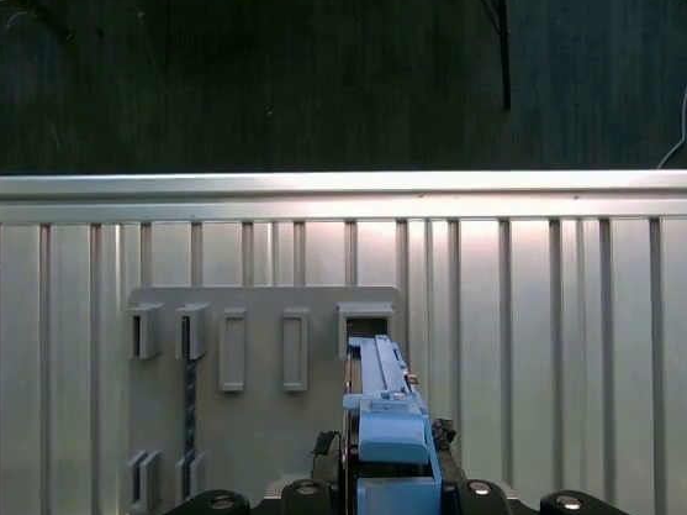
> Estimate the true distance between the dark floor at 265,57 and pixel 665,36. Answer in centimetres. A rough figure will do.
100 cm
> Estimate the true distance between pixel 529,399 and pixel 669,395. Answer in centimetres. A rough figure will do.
11 cm
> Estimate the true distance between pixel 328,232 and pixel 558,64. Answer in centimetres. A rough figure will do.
108 cm
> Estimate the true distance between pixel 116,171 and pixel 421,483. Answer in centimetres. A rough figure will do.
125 cm
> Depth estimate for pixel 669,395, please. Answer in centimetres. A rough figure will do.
37 cm
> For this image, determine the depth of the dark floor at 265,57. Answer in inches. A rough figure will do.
47 in
